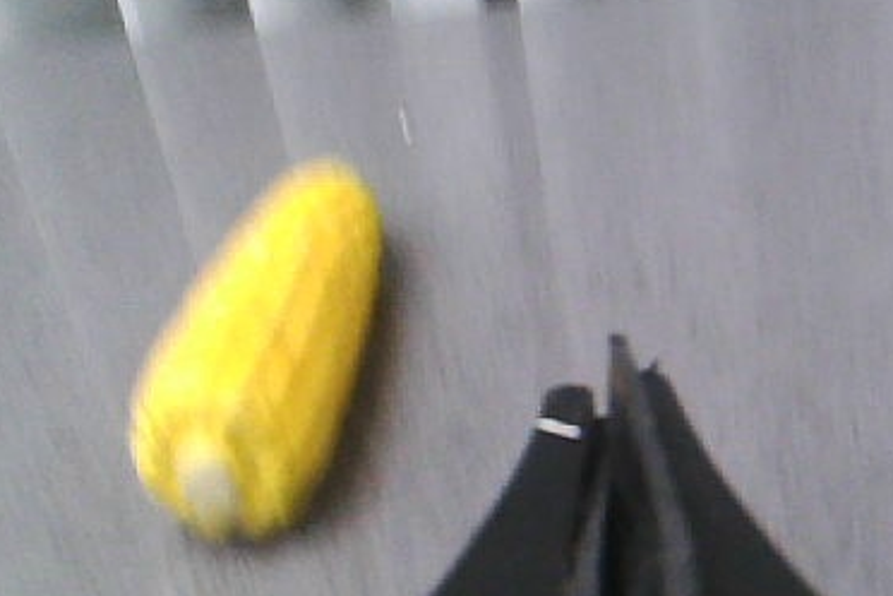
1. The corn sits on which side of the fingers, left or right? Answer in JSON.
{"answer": "left"}
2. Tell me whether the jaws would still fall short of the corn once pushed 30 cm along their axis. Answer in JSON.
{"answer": false}
